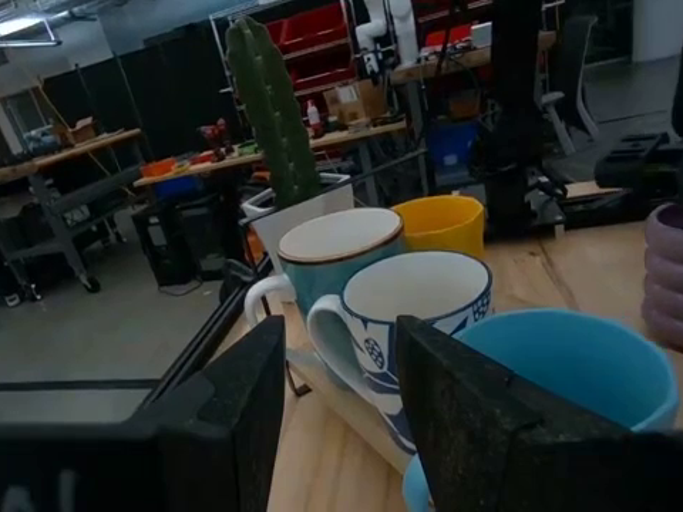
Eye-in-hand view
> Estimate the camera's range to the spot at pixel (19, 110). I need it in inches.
168.4 inches
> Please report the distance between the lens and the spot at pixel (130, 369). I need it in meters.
2.052 meters
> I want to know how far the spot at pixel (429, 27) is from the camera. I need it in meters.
2.327 meters
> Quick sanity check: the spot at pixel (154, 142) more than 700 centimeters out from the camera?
No
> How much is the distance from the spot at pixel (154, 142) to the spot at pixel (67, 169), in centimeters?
72.4 centimeters
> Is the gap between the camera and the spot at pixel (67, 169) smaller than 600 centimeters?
Yes
